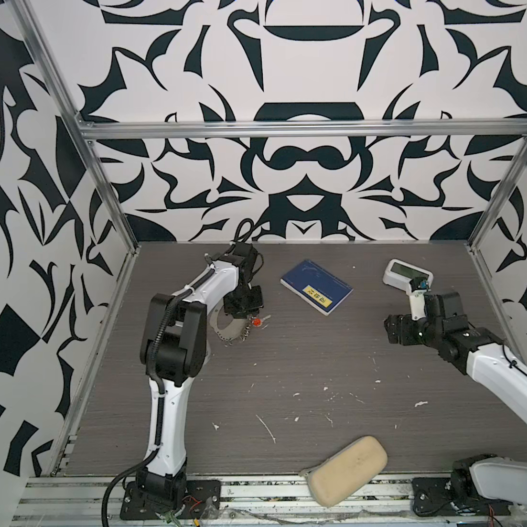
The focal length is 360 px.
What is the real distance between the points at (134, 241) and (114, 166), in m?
0.29
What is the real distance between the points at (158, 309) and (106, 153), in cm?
64.7
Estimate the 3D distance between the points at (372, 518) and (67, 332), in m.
0.85
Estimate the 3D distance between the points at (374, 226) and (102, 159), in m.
0.85
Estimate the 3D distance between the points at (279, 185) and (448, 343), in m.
0.69
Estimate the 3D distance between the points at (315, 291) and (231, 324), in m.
0.27
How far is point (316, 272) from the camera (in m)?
1.14
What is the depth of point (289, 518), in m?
0.74
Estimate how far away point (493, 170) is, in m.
1.06
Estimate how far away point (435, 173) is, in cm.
108.3
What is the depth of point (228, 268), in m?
0.74
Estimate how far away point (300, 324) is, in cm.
104.2
